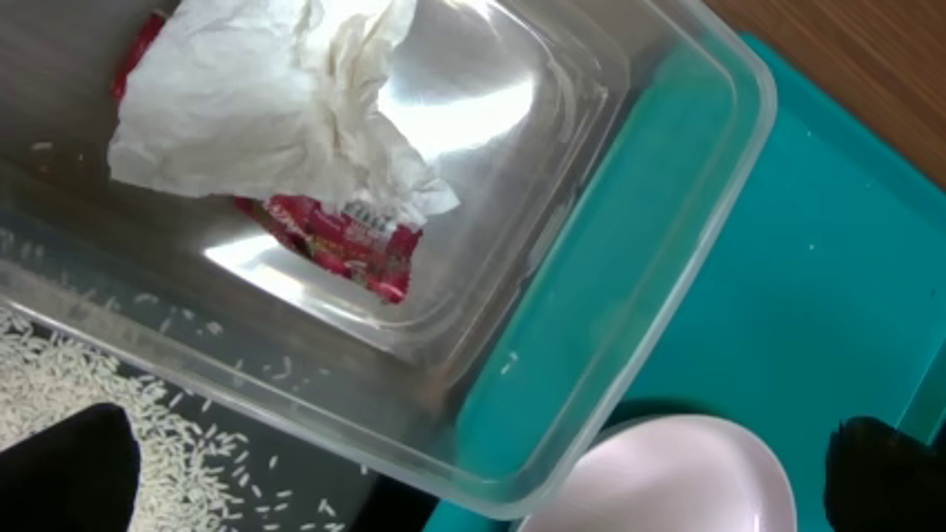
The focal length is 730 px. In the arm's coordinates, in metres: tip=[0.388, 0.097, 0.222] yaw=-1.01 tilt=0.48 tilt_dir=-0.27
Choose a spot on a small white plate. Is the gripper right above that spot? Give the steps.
Small white plate: pixel (668, 513)
Going straight down, the gripper lands at: (307, 214)
Error right in the image ≈ 0.197 m
Error up in the image ≈ -0.187 m
Image right, in the arm's axes = (cos(yaw), sin(yaw)) = (cos(-1.01), sin(-1.01)) = (0.532, -0.847)
Image up, in the arm's axes = (-sin(yaw), cos(yaw)) = (0.847, 0.532)
Move = error right × image right + error up × image up = 0.197 × (0.532, -0.847) + (-0.187) × (0.847, 0.532) = (-0.054, -0.266) m
Target = tip + move = (0.388, 0.097) + (-0.054, -0.266) = (0.334, -0.169) m
Length of the move = √((-0.054)² + (-0.266)²) = 0.271 m
Lined up (within 0.02 m)? 0.271 ≥ 0.02, so no
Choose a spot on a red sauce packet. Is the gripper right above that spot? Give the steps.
Red sauce packet: pixel (361, 245)
Going straight down, the gripper lands at: (307, 214)
Error right in the image ≈ 0.021 m
Error up in the image ≈ -0.014 m
Image right, in the arm's axes = (cos(yaw), sin(yaw)) = (cos(-1.01), sin(-1.01)) = (0.532, -0.847)
Image up, in the arm's axes = (-sin(yaw), cos(yaw)) = (0.847, 0.532)
Move = error right × image right + error up × image up = 0.021 × (0.532, -0.847) + (-0.014) × (0.847, 0.532) = (-0.001, -0.025) m
Target = tip + move = (0.388, 0.097) + (-0.001, -0.025) = (0.387, 0.072) m
Length of the move = √((-0.001)² + (-0.025)²) = 0.025 m
Lined up (within 0.02 m)? 0.025 ≥ 0.02, so no
